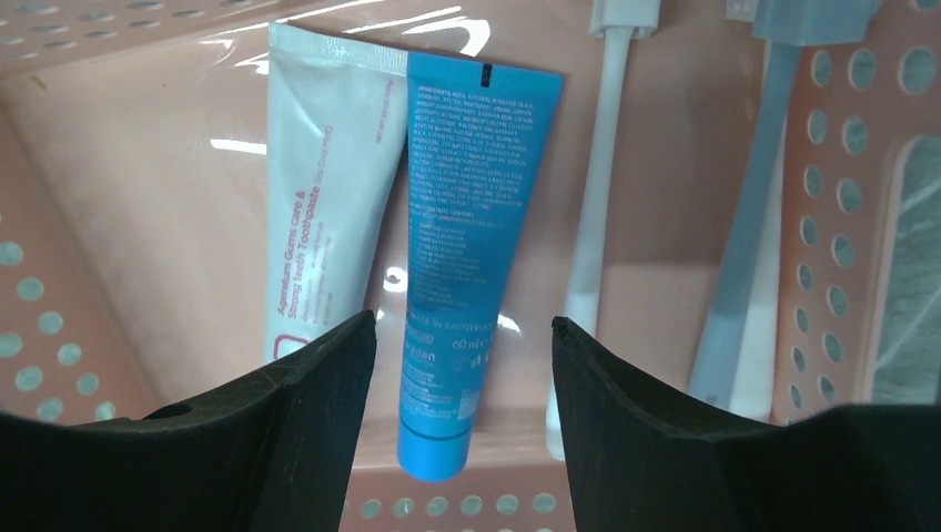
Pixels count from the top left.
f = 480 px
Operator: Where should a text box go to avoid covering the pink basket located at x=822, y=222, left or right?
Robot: Left
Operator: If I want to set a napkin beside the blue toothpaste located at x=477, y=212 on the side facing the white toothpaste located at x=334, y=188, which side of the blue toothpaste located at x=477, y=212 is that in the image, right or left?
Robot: Left
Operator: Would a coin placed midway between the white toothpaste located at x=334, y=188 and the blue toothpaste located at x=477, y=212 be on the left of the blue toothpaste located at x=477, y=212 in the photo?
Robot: Yes
